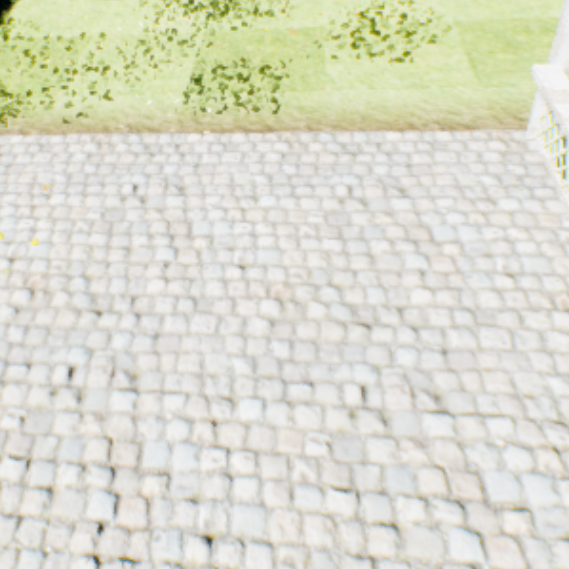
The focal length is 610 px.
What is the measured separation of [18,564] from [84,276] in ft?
8.56

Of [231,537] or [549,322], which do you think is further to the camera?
[549,322]

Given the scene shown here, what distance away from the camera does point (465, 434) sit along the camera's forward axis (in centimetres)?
511

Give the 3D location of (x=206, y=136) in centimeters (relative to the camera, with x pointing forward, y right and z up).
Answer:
(769, -102, 195)

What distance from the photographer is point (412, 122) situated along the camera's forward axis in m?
7.75

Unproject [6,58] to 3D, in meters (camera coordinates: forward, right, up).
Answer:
(9.35, -4.73, 3.84)

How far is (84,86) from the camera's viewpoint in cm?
863

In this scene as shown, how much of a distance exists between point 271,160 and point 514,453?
3948mm

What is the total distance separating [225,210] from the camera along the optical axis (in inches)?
266

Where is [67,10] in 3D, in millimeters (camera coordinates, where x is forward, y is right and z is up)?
(10527, -4151, 5247)

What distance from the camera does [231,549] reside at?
4.57 m

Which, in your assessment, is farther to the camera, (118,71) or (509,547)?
(118,71)

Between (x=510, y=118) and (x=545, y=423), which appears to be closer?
(x=545, y=423)

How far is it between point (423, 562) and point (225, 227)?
346 cm

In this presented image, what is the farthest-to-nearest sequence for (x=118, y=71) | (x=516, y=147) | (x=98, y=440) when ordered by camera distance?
1. (x=118, y=71)
2. (x=516, y=147)
3. (x=98, y=440)

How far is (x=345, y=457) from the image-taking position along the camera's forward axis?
499 cm

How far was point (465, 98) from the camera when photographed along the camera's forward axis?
8068mm

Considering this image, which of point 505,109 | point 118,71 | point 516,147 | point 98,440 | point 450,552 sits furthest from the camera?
point 118,71

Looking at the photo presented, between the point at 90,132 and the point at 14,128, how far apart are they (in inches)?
46.5

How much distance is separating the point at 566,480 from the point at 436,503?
920mm

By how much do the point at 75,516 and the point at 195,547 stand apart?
91 centimetres

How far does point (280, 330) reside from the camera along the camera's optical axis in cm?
572

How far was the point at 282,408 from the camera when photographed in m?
5.24
